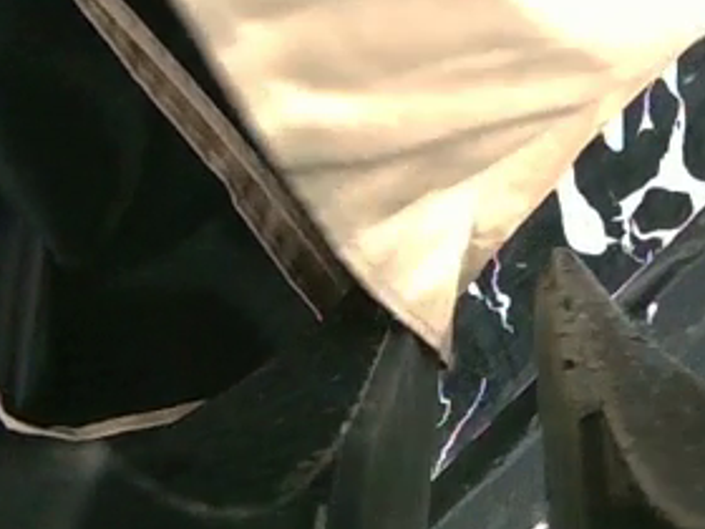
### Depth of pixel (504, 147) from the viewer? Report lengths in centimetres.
12

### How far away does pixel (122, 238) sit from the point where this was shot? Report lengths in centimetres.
15

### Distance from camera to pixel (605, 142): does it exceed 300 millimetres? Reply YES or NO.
NO

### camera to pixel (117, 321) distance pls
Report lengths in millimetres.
152

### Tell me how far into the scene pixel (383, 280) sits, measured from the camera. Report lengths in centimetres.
13

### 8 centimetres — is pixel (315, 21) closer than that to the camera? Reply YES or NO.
NO

